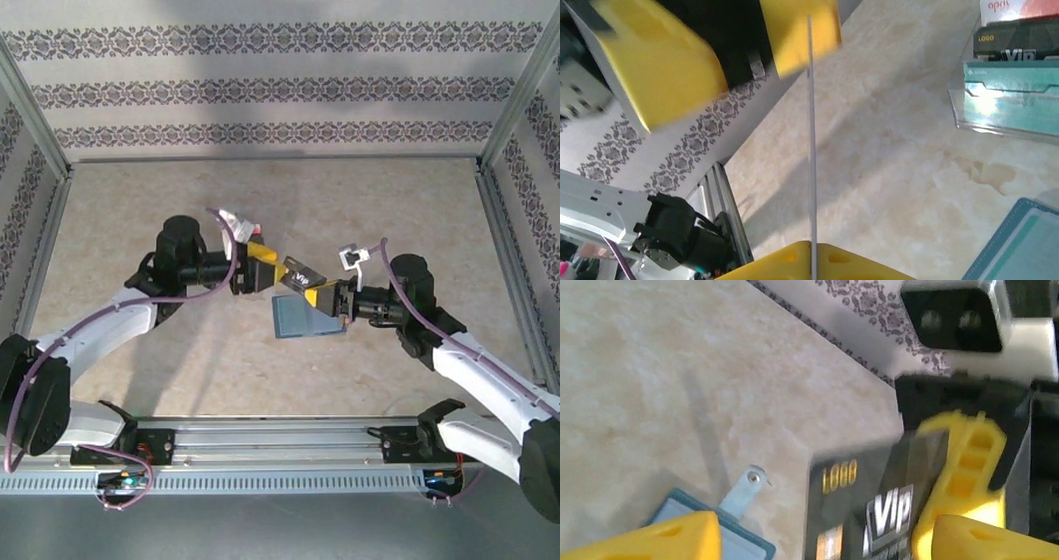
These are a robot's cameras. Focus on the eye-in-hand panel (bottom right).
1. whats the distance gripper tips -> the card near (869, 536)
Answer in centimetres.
3.6 cm
